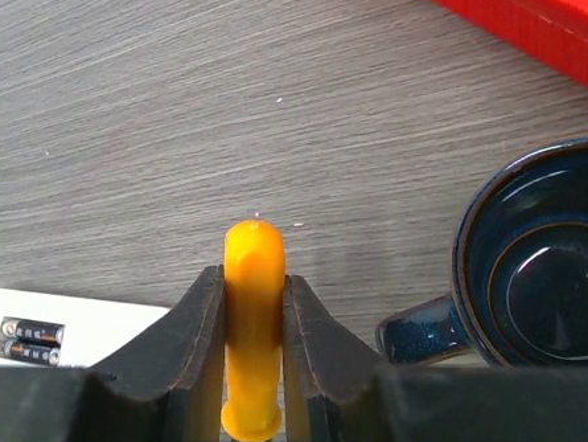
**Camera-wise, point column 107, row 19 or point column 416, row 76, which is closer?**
Point column 416, row 76.

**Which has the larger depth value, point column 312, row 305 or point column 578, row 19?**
Point column 578, row 19.

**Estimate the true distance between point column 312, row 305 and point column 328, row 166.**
Around 12.8 centimetres.

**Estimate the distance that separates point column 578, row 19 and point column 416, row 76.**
Around 9.7 centimetres.

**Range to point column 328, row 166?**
Around 23.6 centimetres.

